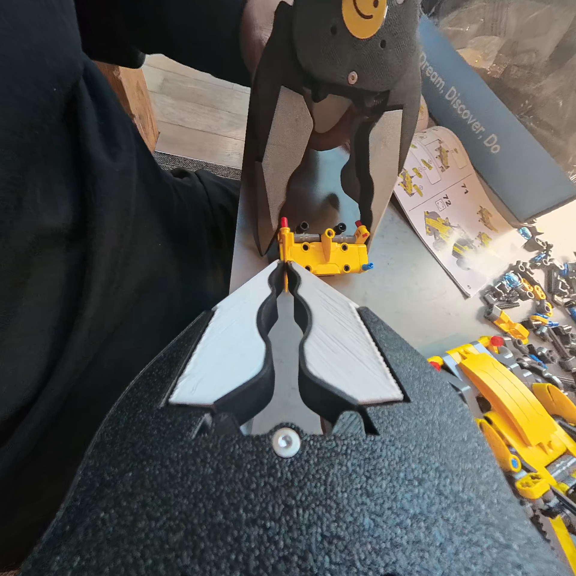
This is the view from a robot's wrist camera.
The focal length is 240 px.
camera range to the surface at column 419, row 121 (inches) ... 11.2
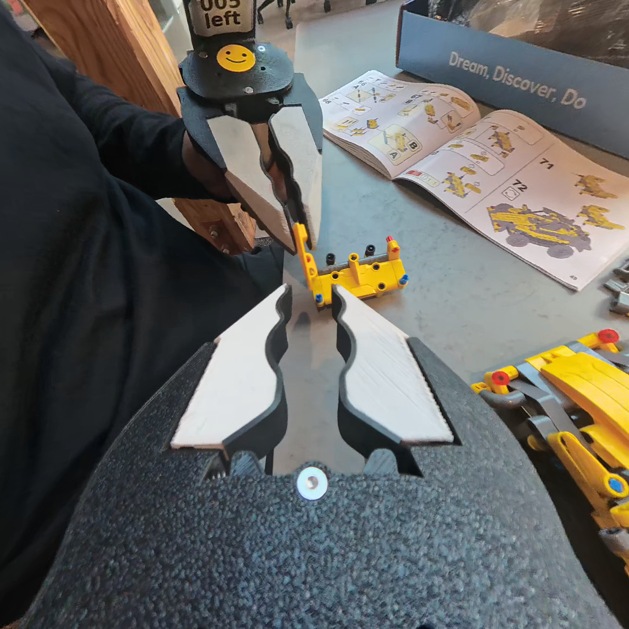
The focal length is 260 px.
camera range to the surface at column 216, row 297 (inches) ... 9.0
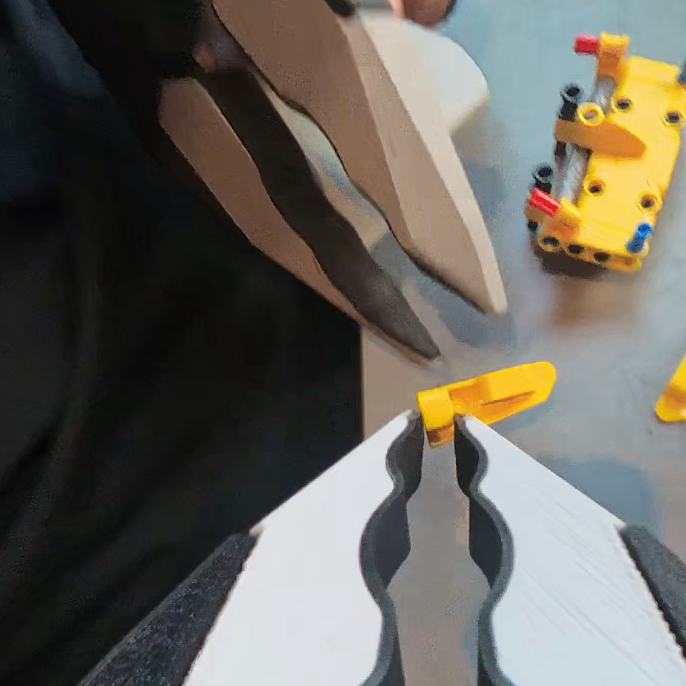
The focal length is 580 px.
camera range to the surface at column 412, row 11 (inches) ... 7.9
